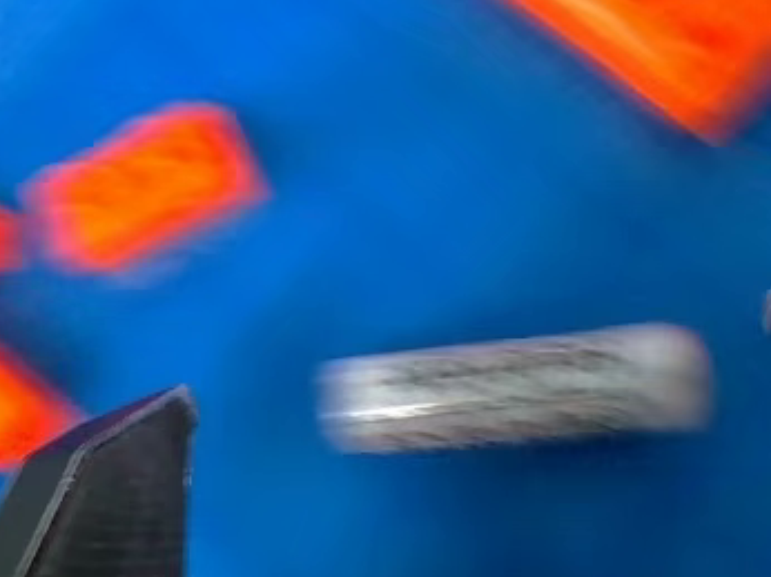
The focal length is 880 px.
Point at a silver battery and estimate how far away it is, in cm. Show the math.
Position in the image: (629, 379)
Edges: (322, 402), (711, 373)
Size in pixels = sqrt((711 - 322)^2 + (402 - 373)^2) = 390 px
True size: about 5.6 cm
Depth = focal length * true size / size in pixels = 880 * 5.6 / 390 = 12.6 cm
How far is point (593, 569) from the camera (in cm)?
11.9
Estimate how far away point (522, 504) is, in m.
0.124
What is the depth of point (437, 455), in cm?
12.9
